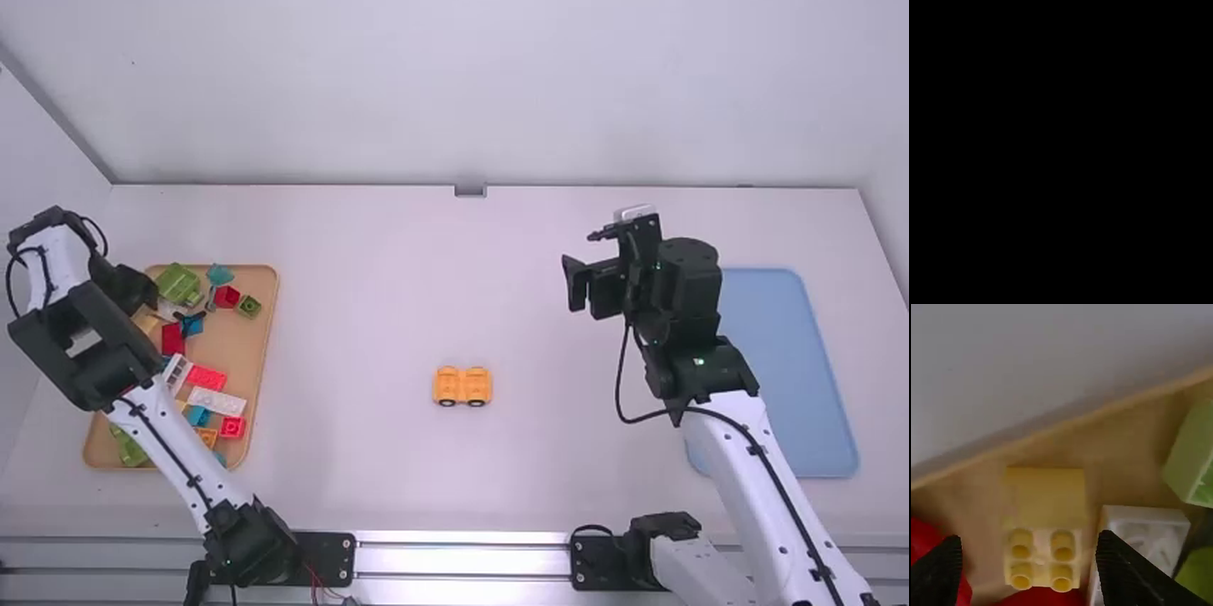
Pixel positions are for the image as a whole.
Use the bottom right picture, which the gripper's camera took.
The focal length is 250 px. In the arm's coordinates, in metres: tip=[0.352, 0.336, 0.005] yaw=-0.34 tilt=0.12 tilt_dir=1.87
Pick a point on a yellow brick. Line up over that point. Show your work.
Yellow brick: pixel (1045, 499)
Where the gripper would land: (1030, 538)
Gap right in the image ≈ 0.005 m
Gap up in the image ≈ 0.015 m
Image right, in the arm's axes = (cos(yaw), sin(yaw)) = (cos(-0.34), sin(-0.34)) = (0.943, -0.333)
Image up, in the arm's axes = (-sin(yaw), cos(yaw)) = (0.333, 0.943)
Move = gap right × image right + gap up × image up = 0.005 × (0.943, -0.333) + 0.015 × (0.333, 0.943) = (0.010, 0.012) m
Goal = tip + move = (0.352, 0.336) + (0.010, 0.012) = (0.362, 0.348) m
Distance to move = √(0.010² + 0.012²) = 0.016 m
Lined up before moving (within 0.02 m)? 0.016 < 0.02, so yes
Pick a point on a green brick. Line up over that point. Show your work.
Green brick: pixel (1199, 452)
Where the gripper would land: (1030, 538)
Gap right in the image ≈ 0.056 m
Gap up in the image ≈ 0.039 m
Image right, in the arm's axes = (cos(yaw), sin(yaw)) = (cos(-0.34), sin(-0.34)) = (0.943, -0.333)
Image up, in the arm's axes = (-sin(yaw), cos(yaw)) = (0.333, 0.943)
Move = gap right × image right + gap up × image up = 0.056 × (0.943, -0.333) + 0.039 × (0.333, 0.943) = (0.066, 0.018) m
Goal = tip + move = (0.352, 0.336) + (0.066, 0.018) = (0.418, 0.354) m
Distance to move = √(0.066² + 0.018²) = 0.068 m
Lined up before moving (within 0.02 m)? 0.068 ≥ 0.02, so no
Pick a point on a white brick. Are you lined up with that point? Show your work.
White brick: pixel (1145, 537)
Where the gripper would land: (1030, 538)
Gap right in the image ≈ 0.049 m
Gap up in the image ≈ -0.004 m
Image right, in the arm's axes = (cos(yaw), sin(yaw)) = (cos(-0.34), sin(-0.34)) = (0.943, -0.333)
Image up, in the arm's axes = (-sin(yaw), cos(yaw)) = (0.333, 0.943)
Move = gap right × image right + gap up × image up = 0.049 × (0.943, -0.333) + (-0.004) × (0.333, 0.943) = (0.045, -0.020) m
Goal = tip + move = (0.352, 0.336) + (0.045, -0.020) = (0.397, 0.316) m
Distance to move = √(0.045² + (-0.020)²) = 0.049 m
Lined up (within 0.02 m)? 0.049 ≥ 0.02, so no
